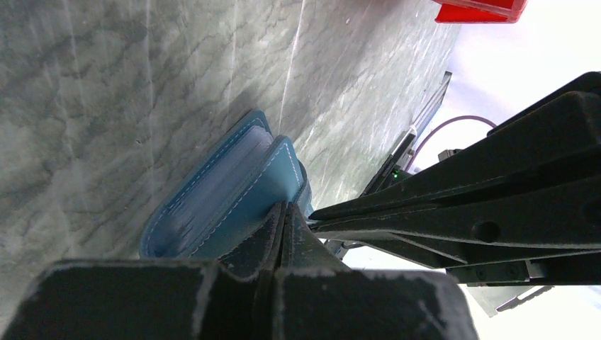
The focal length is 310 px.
**Question:** Next, the distance between the spot at (181, 249) and the spot at (215, 100). In centimetres, please.
**Answer:** around 5.7 centimetres

**Question:** What's the depth to the spot at (359, 41)? In centimetres, please.
**Answer:** around 20.0 centimetres

**Question:** Give me the depth of the spot at (223, 136). In centimetres, please.
**Answer:** around 13.0 centimetres

**Question:** From where this photo was taken, how far away is the spot at (215, 100)? In centimetres, please.
**Answer:** around 11.8 centimetres

**Question:** How far is the spot at (415, 40) from where the picture was taken? In centimetres, please.
**Answer:** around 30.3 centimetres

**Question:** between the spot at (262, 122) and the spot at (181, 249) which is further from camera
**Answer:** the spot at (262, 122)

**Question:** How far does the camera sit from the spot at (546, 125)? In centimetres, please.
**Answer:** around 10.9 centimetres

